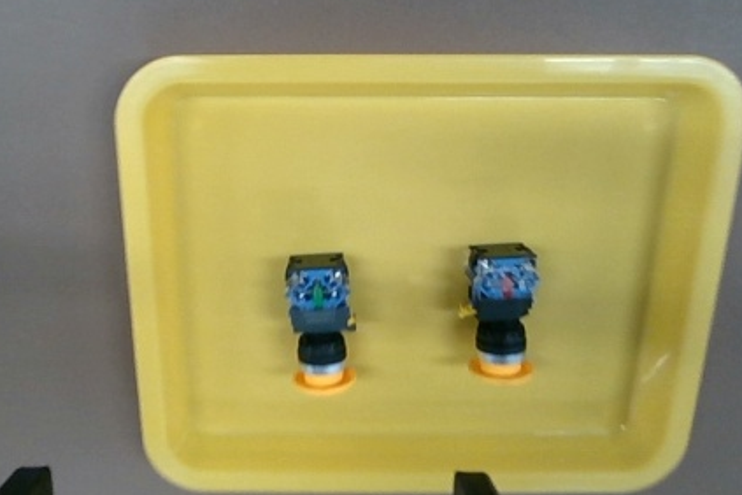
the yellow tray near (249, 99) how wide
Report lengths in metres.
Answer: 0.333
